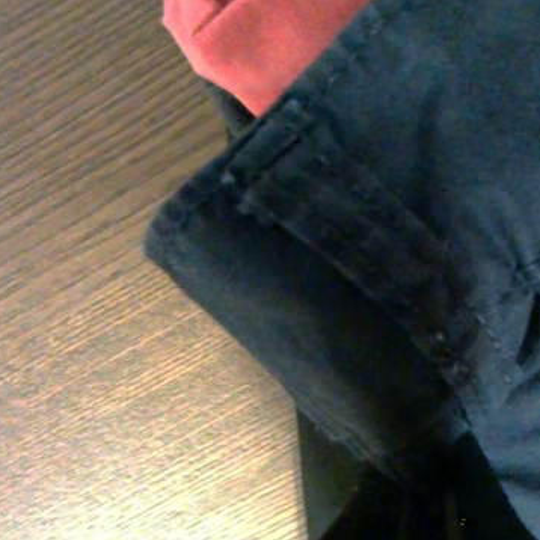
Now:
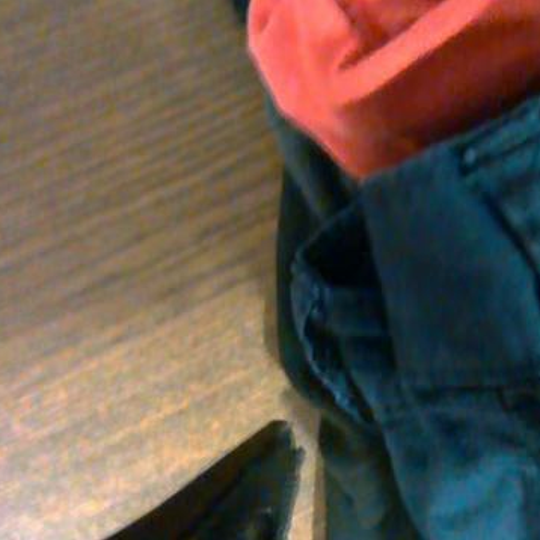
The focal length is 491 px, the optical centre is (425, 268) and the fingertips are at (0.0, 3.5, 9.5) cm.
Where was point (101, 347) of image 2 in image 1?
[103, 281]
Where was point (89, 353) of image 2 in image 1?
[95, 287]
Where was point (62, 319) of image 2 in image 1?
[72, 259]
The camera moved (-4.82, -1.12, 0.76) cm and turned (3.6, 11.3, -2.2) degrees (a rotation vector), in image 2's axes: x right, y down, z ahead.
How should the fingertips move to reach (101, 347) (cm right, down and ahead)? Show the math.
In image 1: (103, 281)
Lens distortion: small
With the camera's turn undone = (103, 281) rotated by (-3.6, -11.3, 2.2) degrees = (-61, 300)
Disparity in x = -61 - 101 = -162 px
Pixels from centre = -61 - 425 = -486 px
Depth = (focal length * move right - pixels from centre * move ahead) / disparity = (491 * (-4.82) - (-486) * 0.76) / (-162) = (-2366.62 - (-369.36)) / (-162) = -1997.26 / (-162) = 12.3 cm
Right of the camera = (x - centre x) * depth / focal length = (101 - 425) * 12.3 / 491 = -8.1 cm
Down from the camera = (y - centre y) * depth / focal length = (347 - 268) * 12.3 / 491 = 2.0 cm
From the fingertips = (right, down, depth) - fingertips = (-8.1, 2.0, 12.3) - (0.0, 3.5, 9.5) = (-8.1, -1.5, 2.8) cm
Between the fingers? no
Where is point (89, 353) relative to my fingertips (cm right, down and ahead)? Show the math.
In image 1: (95, 287)
Lens distortion: small
With the camera's turn undone = (95, 287) rotated by (-3.6, -11.3, 2.2) degrees = (-73, 307)
Disparity in x = -73 - 89 = -162 px
Pixels from centre = -73 - 425 = -498 px
Depth = (focal length * move right - pixels from centre * move ahead) / disparity = (491 * (-4.82) - (-498) * 0.76) / (-162) = (-2366.62 - (-378.48)) / (-162) = -1988.14 / (-162) = 12.3 cm
Right of the camera = (x - centre x) * depth / focal length = (89 - 425) * 12.3 / 491 = -8.4 cm
Down from the camera = (y - centre y) * depth / focal length = (353 - 268) * 12.3 / 491 = 2.1 cm
From the fingertips = (right, down, depth) - fingertips = (-8.4, 2.1, 12.3) - (0.0, 3.5, 9.5) = (-8.4, -1.4, 2.8) cm
Between the fingers? no
